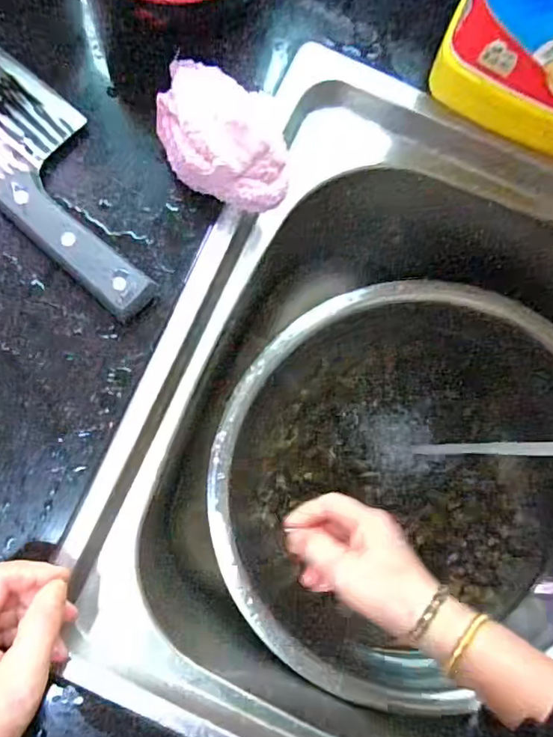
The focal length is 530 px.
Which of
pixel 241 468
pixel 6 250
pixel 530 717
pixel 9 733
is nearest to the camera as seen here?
pixel 9 733

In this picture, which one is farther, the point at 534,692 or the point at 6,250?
the point at 6,250

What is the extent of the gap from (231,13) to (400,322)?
0.275 metres

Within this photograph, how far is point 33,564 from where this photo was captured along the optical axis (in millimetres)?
282

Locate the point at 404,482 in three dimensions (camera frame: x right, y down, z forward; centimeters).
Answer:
(11.2, 10.5, 49.5)

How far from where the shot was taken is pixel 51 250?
320 millimetres

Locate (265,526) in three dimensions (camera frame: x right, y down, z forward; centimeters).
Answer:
(-1.2, 15.1, 49.6)

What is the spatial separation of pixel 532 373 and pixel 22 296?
41.5 centimetres

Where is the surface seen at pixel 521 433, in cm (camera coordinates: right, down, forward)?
(20.7, 6.0, 49.7)

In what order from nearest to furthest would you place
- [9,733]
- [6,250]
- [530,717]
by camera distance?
[9,733] → [530,717] → [6,250]

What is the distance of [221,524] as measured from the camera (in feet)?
1.327

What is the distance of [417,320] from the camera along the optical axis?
1.690 feet

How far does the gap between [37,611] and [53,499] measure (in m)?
0.076

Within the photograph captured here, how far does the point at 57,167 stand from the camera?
0.343 m

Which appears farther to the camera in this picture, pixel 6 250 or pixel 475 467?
pixel 475 467

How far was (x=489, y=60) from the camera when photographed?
13.15 inches

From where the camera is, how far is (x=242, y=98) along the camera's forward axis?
13.33 inches

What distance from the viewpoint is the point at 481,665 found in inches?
11.94

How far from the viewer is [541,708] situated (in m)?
0.282

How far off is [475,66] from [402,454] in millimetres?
289

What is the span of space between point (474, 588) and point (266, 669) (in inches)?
8.65

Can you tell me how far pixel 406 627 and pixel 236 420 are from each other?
18.6cm

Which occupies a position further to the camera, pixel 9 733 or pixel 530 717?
pixel 530 717
